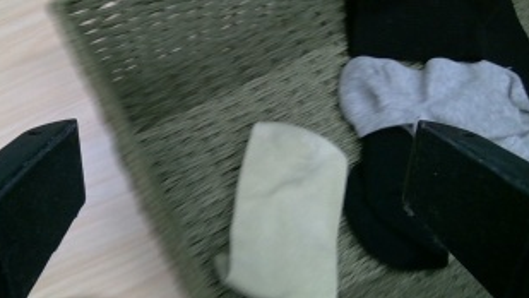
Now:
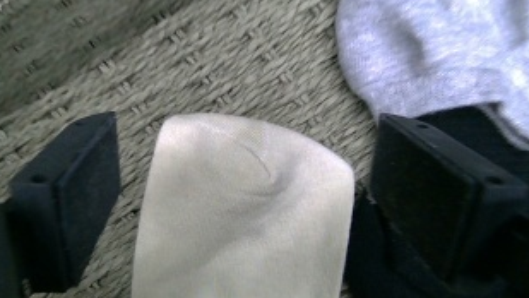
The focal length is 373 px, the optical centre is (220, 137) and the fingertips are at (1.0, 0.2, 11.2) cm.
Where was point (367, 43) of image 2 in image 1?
[353, 97]
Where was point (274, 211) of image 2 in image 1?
[308, 172]
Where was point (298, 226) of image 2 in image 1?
[319, 183]
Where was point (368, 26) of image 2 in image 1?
[354, 89]
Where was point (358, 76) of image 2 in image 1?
[349, 111]
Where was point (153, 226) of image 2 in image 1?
[247, 174]
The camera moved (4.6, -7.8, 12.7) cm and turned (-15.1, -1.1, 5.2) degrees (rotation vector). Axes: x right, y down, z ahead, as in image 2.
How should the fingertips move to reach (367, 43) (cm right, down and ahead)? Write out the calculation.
Same point in image 1: (353, 97)
Lens distortion: small
Corrected for the turn = (353, 97) rotated by (15.1, 1.1, -5.2) degrees = (362, -22)
Shift in y = -22 - 43 = -65 px
Pixels from centre = -22 - 137 = -159 px
Depth = (focal length × move down - pixels from centre × move ahead) / shift = (373 × (-7.8) - (-159) × 12.7) / (-65) = (-2909.4 - (-2019.3)) / (-65) = -890.1 / (-65) = 13.7 cm
Right of the camera = (x - centre x) × depth / focal length = (367 - 220) × 13.7 / 373 = 5.4 cm
Down from the camera = (y - centre y) × depth / focal length = (43 - 137) × 13.7 / 373 = -3.5 cm
Offset = (right, down, depth) - fingertips = (5.4, -3.5, 13.7) - (1.0, 0.2, 11.2) = (4.4, -3.7, 2.5) cm
If I closed now, would that point be between the fingertips? no
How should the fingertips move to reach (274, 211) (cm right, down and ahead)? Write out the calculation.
Same point in image 1: (308, 172)
Lens distortion: small
Corrected for the turn = (308, 172) rotated by (15.1, 1.1, -5.2) degrees = (315, 64)
Shift in y = 64 - 211 = -147 px
Pixels from centre = 64 - 137 = -73 px
Depth = (focal length × move down - pixels from centre × move ahead) / shift = (373 × (-7.8) - (-73) × 12.7) / (-147) = (-2909.4 - (-927.1)) / (-147) = -1982.3 / (-147) = 13.5 cm
Right of the camera = (x - centre x) × depth / focal length = (274 - 220) × 13.5 / 373 = 2.0 cm
Down from the camera = (y - centre y) × depth / focal length = (211 - 137) × 13.5 / 373 = 2.7 cm
Offset = (right, down, depth) - fingertips = (2.0, 2.7, 13.5) - (1.0, 0.2, 11.2) = (1.0, 2.5, 2.3) cm
If I closed now, would that point be between the fingertips? no
